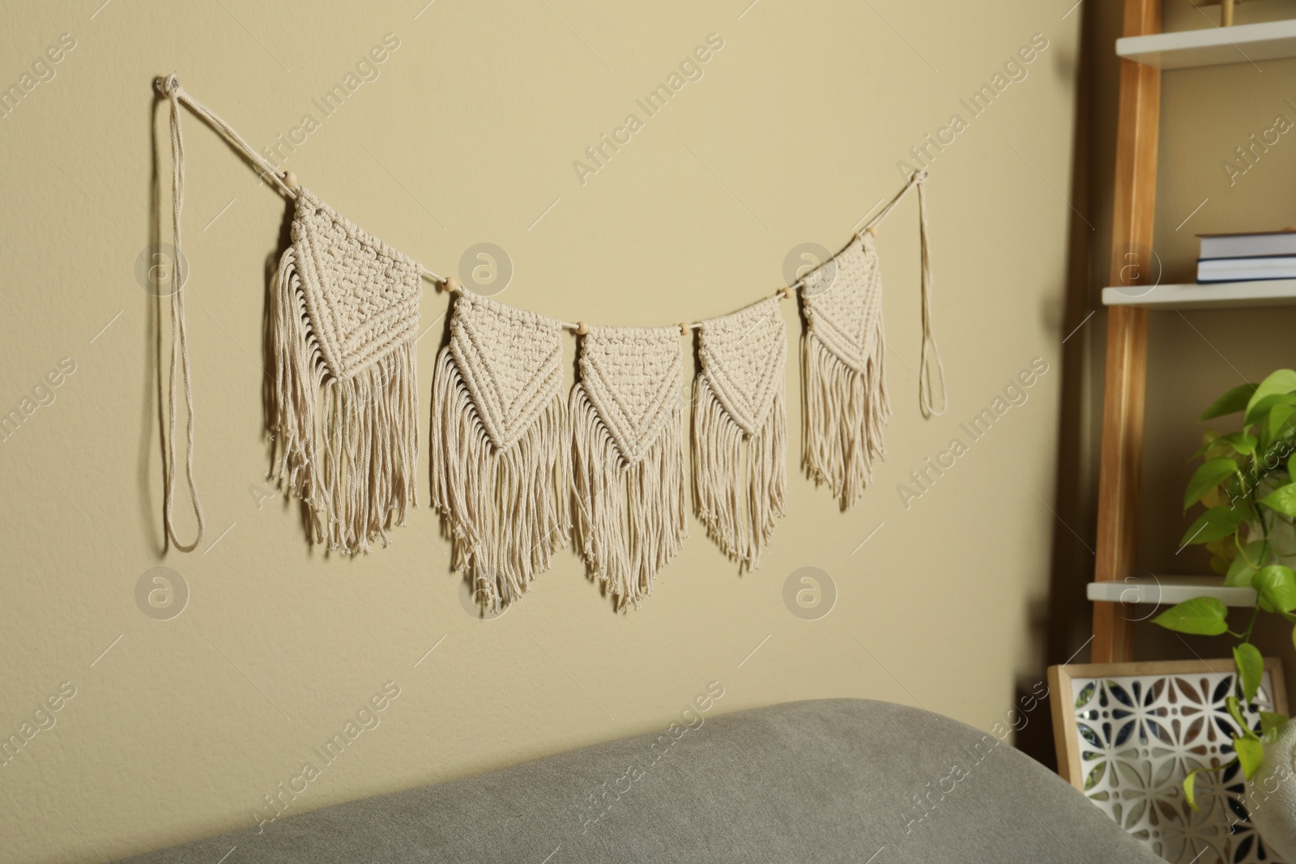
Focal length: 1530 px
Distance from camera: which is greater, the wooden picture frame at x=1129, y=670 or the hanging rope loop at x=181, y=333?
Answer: wooden picture frame
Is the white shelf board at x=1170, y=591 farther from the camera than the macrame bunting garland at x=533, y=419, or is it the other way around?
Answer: white shelf board
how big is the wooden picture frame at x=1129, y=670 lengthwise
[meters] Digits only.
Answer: 0.39
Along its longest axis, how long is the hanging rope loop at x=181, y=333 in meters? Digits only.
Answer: 0.49
